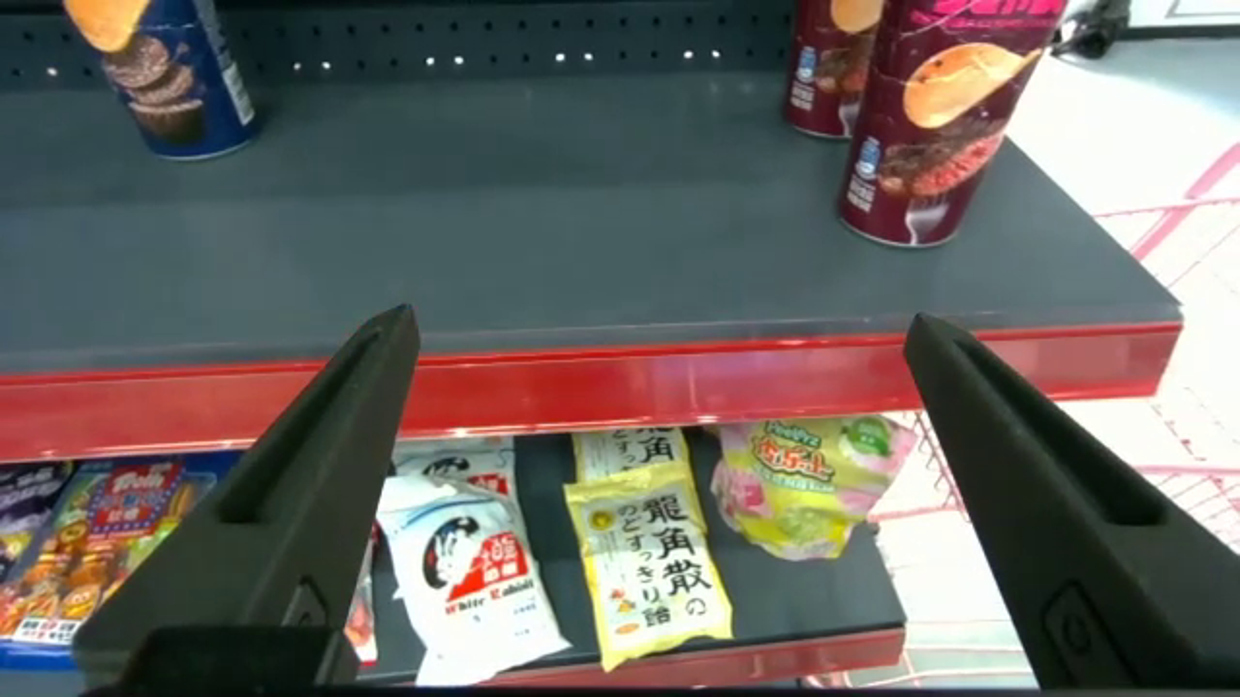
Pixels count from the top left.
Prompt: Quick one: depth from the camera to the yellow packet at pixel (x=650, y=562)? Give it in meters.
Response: 0.614 m.

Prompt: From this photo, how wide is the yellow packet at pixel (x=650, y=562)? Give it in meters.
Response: 0.118 m.

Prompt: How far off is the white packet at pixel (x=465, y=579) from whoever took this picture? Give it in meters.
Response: 0.578 m.

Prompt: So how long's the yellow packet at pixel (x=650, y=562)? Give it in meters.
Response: 0.180 m.

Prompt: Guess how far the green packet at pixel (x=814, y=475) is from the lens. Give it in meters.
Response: 0.571 m.

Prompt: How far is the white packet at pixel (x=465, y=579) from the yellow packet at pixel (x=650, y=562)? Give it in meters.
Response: 0.172 m.

